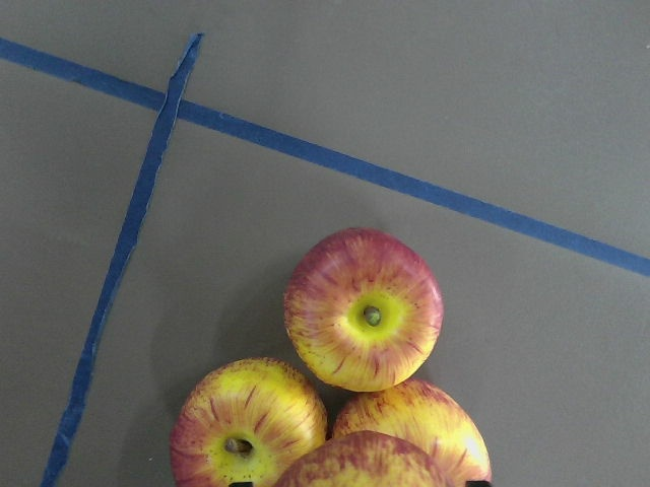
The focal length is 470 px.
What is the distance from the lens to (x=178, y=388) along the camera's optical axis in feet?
0.804

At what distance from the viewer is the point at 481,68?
0.252 metres

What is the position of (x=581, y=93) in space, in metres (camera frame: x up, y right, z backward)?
(0.083, 0.140, -0.257)

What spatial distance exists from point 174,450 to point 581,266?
22.8 centimetres

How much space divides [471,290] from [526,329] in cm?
3.8

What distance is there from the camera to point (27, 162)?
0.237 m

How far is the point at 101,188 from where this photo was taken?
240 millimetres

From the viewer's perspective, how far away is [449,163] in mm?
252

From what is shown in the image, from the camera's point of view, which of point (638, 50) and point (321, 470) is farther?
point (638, 50)

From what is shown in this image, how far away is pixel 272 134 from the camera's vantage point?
0.803ft

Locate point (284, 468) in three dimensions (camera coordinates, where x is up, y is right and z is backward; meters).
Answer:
(-0.095, -0.017, -0.200)

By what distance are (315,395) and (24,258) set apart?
162mm

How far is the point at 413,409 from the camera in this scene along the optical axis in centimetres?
20.2

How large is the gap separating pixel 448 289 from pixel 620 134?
0.422ft

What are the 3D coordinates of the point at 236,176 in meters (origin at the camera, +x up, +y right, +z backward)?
(0.036, -0.046, -0.244)

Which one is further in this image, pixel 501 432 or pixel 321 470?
pixel 501 432

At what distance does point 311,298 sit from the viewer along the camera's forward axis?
0.191m

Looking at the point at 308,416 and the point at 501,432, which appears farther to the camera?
the point at 501,432

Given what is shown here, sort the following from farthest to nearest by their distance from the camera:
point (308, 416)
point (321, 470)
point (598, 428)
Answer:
point (598, 428) > point (308, 416) > point (321, 470)

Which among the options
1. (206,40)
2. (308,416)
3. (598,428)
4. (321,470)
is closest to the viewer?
(321,470)

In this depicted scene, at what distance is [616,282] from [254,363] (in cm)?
20.2

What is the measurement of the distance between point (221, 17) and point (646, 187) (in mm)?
247

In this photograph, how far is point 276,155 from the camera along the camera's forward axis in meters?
0.246
